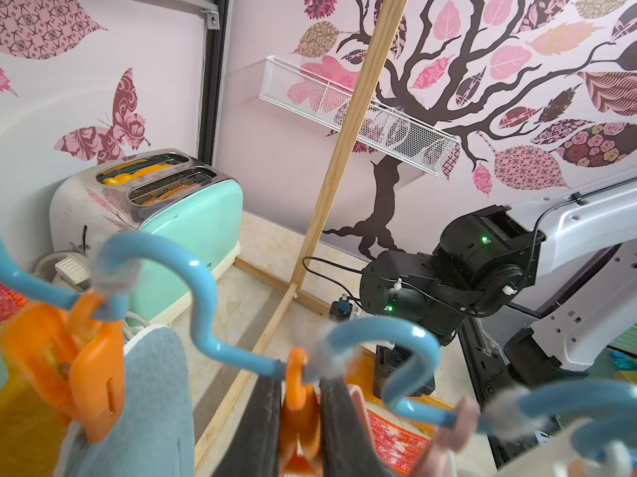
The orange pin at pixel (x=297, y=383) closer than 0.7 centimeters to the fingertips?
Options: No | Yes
No
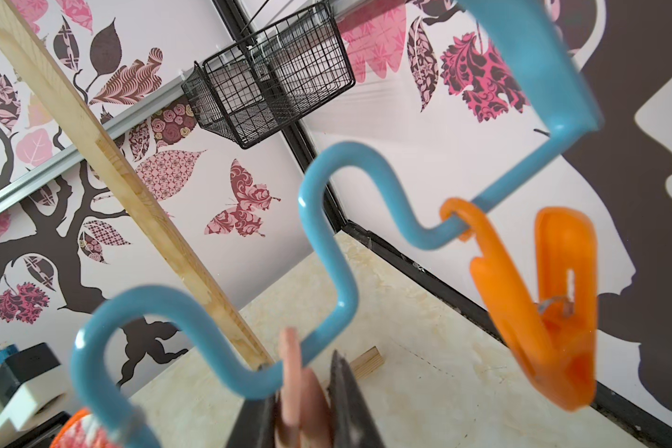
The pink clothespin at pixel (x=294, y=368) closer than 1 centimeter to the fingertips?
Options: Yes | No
No
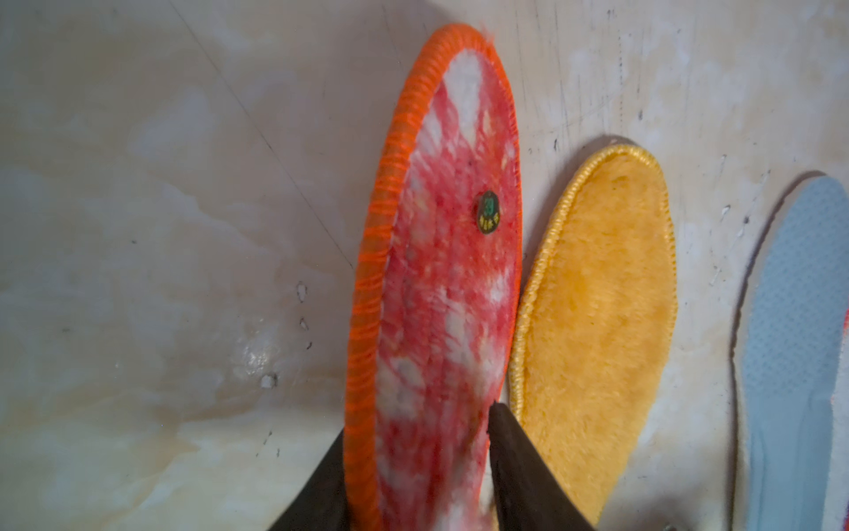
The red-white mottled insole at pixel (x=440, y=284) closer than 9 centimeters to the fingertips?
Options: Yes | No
Yes
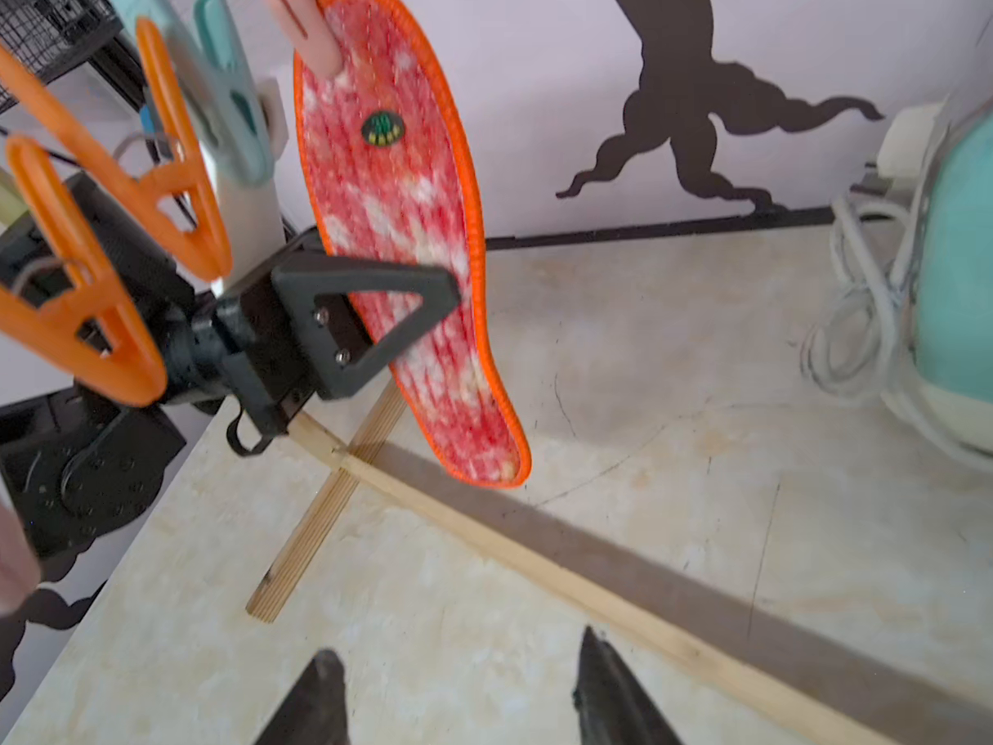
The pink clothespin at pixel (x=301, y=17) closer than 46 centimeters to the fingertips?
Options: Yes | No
Yes
